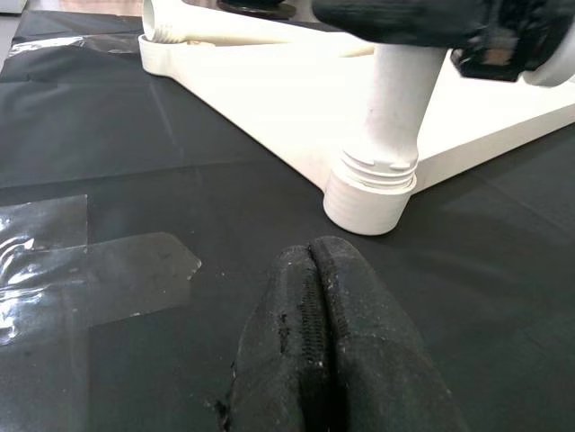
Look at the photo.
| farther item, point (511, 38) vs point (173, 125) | Point (173, 125) |
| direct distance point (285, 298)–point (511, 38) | 0.158 meters |
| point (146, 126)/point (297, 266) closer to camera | Point (297, 266) |
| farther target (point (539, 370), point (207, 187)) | Point (207, 187) |
